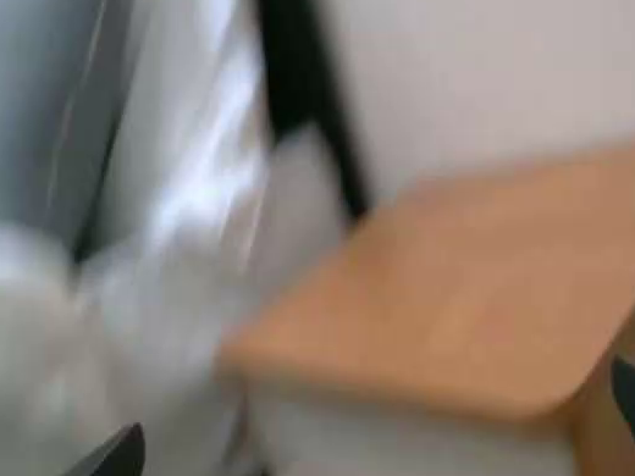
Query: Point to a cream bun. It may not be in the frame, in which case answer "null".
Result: null
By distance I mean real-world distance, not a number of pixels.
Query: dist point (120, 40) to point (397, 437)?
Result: 52.4cm
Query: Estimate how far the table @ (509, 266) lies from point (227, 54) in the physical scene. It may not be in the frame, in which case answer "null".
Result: 42.6cm
